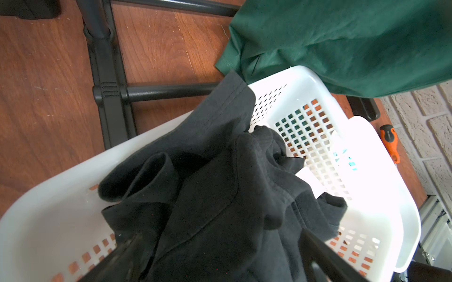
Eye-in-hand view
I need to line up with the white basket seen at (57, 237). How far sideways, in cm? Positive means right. -11.4
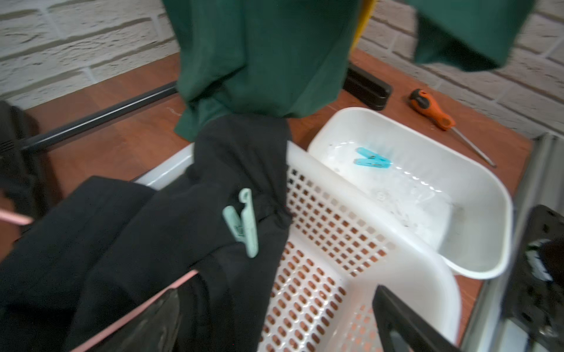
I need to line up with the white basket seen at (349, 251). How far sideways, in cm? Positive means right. 8.3
